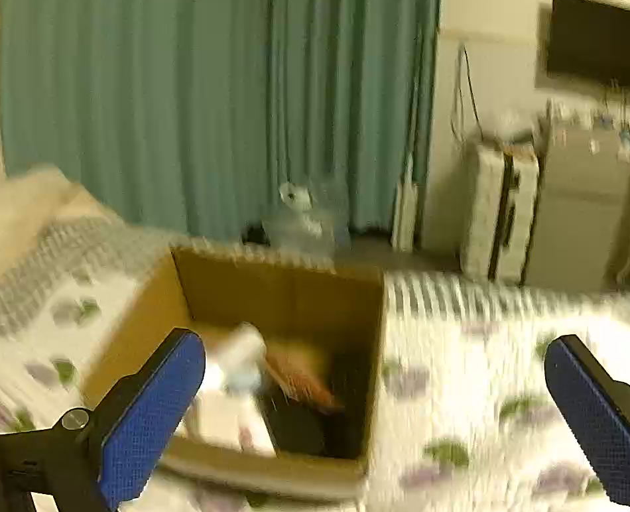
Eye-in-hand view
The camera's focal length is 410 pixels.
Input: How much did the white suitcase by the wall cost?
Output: The photo can't tell me what the suitcase cost.
Input: Looking at this photo, would you say the spot near (245, 347) is nearer to the camera than the surface at (406, 80)? Reply YES or NO.
Output: YES
Input: Measure the spot near (245, 347) to the box near (271, 287), straight line. Use centimeters. Digits only.
Output: 6.6
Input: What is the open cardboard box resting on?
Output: The bed
Input: What distance separates the surface at (153, 32) from the camera, in centimeters? Digits only.
Output: 126.4
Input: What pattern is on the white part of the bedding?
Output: It has a print of purple shapes with green leaves.
